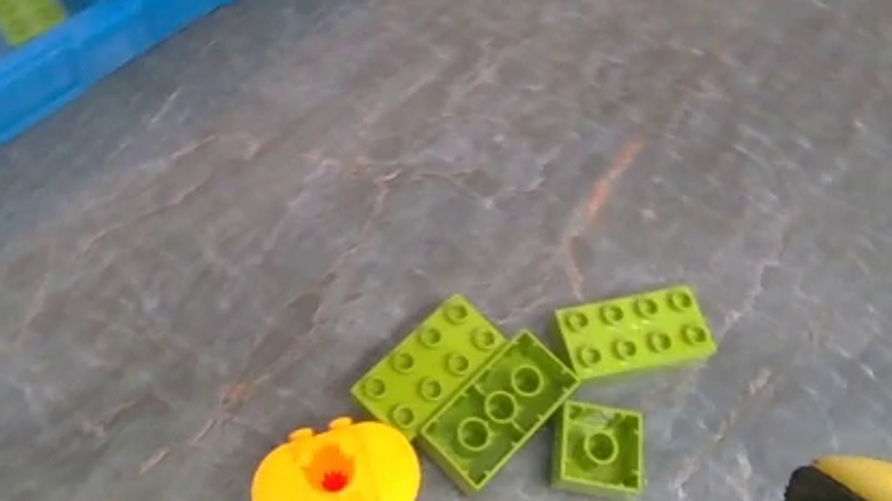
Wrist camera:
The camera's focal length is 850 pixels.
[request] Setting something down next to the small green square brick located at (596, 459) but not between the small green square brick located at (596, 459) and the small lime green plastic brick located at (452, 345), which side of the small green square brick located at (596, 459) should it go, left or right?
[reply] right
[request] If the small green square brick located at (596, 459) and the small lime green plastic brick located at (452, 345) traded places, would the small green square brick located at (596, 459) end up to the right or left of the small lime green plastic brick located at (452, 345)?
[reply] left
